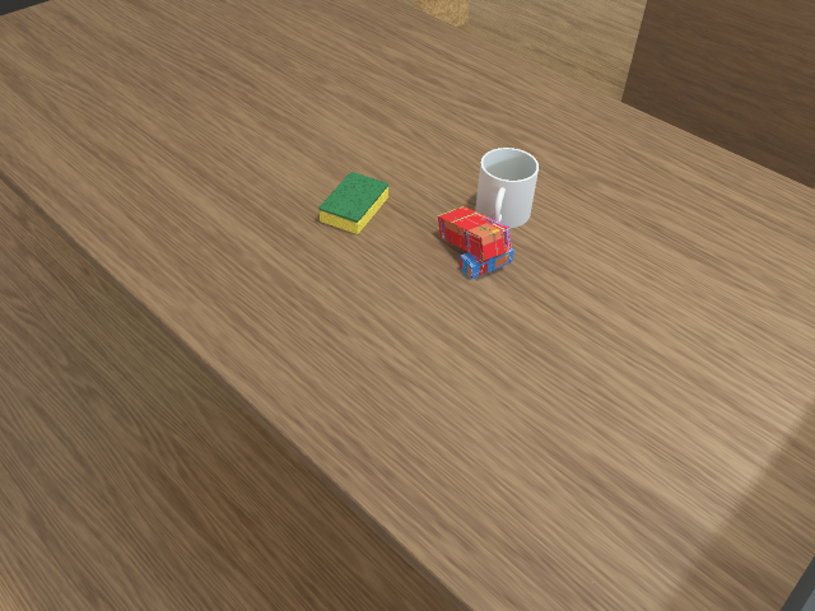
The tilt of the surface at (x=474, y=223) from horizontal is 19°.
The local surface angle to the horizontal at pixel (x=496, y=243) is 71°.
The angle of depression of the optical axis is 46°.
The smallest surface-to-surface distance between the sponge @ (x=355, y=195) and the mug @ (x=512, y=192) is 5.8 inches.
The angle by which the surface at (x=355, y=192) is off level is 0°.
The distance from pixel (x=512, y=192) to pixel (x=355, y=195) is 9.9 inches.
